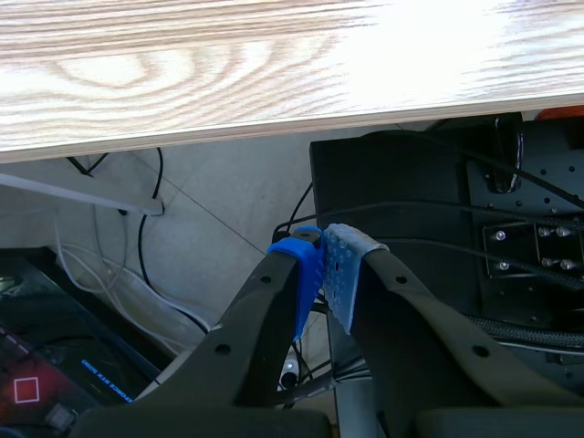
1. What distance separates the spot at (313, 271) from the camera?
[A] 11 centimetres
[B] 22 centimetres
[A] 11 centimetres
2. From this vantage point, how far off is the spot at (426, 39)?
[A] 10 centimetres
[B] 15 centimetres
[B] 15 centimetres
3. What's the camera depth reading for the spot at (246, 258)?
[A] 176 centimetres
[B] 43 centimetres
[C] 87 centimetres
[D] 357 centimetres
[C] 87 centimetres
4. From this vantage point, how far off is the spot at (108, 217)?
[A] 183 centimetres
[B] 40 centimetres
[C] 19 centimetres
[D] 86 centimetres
[D] 86 centimetres
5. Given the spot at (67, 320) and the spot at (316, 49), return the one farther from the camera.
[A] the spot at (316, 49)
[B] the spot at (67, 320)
[B] the spot at (67, 320)
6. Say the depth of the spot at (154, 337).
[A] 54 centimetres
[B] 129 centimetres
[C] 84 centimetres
[C] 84 centimetres
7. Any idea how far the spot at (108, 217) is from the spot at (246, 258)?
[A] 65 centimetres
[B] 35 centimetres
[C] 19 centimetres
[B] 35 centimetres
